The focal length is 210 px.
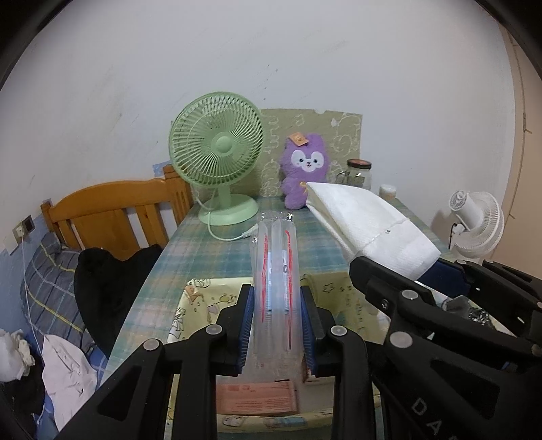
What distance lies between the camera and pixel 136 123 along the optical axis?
19.81 inches

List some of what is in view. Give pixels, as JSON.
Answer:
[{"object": "clear plastic sleeve", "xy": [276, 271]}]

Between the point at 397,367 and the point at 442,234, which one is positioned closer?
the point at 397,367

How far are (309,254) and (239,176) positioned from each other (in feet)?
0.786

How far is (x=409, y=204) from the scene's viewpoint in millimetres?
701

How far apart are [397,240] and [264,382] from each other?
21.0 centimetres

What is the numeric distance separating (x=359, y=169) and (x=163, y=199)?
2.045ft

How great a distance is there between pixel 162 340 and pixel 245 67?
0.678 m

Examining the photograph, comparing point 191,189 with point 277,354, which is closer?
point 277,354

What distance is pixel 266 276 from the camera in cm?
11.6

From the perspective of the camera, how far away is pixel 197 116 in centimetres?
34.5

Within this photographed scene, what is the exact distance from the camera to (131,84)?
424 millimetres

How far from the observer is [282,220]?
0.445 ft

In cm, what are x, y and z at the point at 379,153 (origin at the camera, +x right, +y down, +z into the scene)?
(36.2, -28.1, 60.0)

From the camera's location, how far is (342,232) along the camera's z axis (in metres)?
0.118

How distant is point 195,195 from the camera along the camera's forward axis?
2.176 feet

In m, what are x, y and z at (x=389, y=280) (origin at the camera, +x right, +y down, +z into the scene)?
(0.055, 0.020, 0.086)

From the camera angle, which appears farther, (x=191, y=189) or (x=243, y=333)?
(x=191, y=189)
